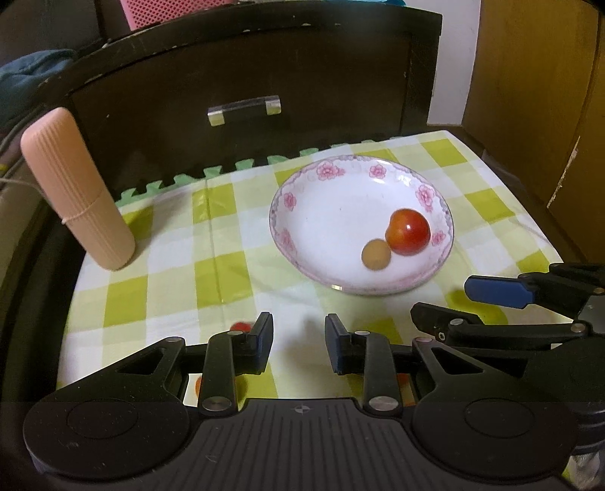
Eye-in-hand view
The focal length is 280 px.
To push the pink ribbed cylinder located at (76, 188) off the farther of the photo's left and right edges, which side of it do I poke, right or left? Return JSON.
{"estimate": "left"}
Would an on-camera flash light the pink ribbed cylinder located at (76, 188) more strongly than the metal handle? Return JSON.
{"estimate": "yes"}
Moving your eyes upward from the bottom of the picture, which do you hit first: the metal handle or the red tomato located at (408, 232)? Return JSON.
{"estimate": "the red tomato"}
Assuming the pink ribbed cylinder located at (76, 188) and the metal handle were identical in real size, which would cover fewer pixels, the metal handle or the pink ribbed cylinder located at (76, 188)? Return JSON.
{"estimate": "the metal handle"}
Suppose a sheet of paper hides the photo's right half. Would most of the pink ribbed cylinder located at (76, 188) be hidden? Return JSON.
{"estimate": "no"}
Asked to hand over the right-hand one of the two as seen in the picture, which would you give, the small brown round fruit located at (375, 255) or the metal handle? Return JSON.
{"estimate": "the small brown round fruit"}
